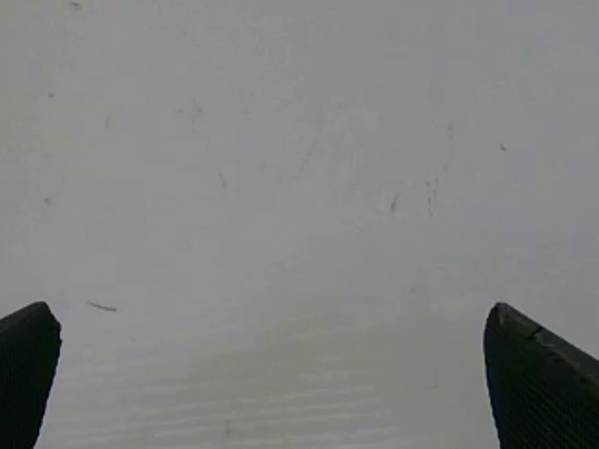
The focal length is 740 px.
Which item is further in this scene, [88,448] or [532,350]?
[88,448]

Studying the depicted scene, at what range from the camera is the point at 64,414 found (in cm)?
24.5

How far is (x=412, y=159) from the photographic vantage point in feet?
0.93

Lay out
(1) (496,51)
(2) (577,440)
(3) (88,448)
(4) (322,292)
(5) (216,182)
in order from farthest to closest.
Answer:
(1) (496,51) > (5) (216,182) > (4) (322,292) > (3) (88,448) > (2) (577,440)

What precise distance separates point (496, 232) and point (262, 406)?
0.10 metres

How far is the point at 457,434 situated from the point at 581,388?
0.455ft

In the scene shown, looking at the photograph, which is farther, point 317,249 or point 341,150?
point 341,150

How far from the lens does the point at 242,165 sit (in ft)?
0.95

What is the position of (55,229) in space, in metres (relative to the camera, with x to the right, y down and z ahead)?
(-0.095, 0.002, 0.284)

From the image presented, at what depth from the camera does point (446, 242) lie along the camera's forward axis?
0.27 meters

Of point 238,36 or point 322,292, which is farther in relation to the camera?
point 238,36

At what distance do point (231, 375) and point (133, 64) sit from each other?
0.15 meters

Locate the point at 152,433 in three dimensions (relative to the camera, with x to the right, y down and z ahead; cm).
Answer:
(-4.8, 6.8, 23.9)

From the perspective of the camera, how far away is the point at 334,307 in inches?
10.06

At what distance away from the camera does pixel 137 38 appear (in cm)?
33.4

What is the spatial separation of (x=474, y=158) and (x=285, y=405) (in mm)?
118

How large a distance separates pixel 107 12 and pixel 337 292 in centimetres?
18.3

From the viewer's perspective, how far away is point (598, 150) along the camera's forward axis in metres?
0.28

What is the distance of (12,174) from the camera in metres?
0.30

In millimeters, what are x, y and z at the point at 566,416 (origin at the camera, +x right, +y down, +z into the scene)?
(37, 27, 102)

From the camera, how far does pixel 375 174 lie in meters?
0.28

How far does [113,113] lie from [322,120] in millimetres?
90

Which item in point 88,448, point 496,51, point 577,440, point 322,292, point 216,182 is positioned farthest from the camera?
point 496,51
